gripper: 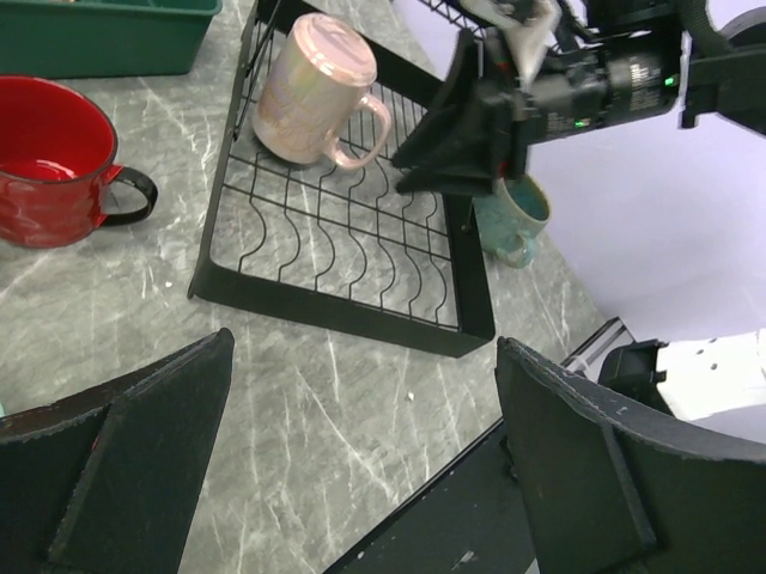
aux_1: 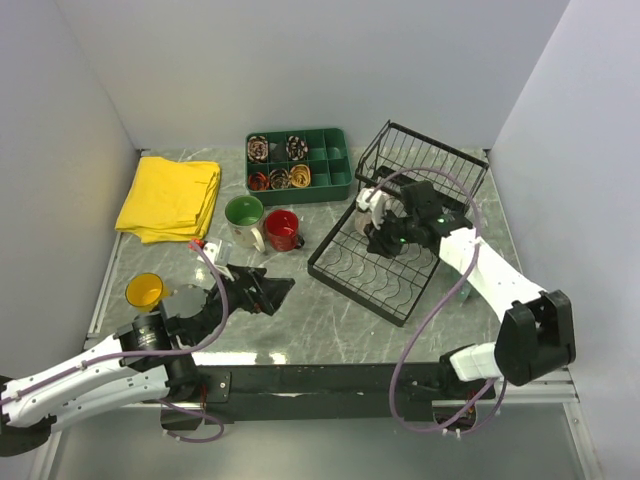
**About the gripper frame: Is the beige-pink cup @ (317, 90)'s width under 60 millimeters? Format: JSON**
{"estimate": false}

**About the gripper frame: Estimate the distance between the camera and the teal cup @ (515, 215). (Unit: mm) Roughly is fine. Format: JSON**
{"estimate_mm": 578}

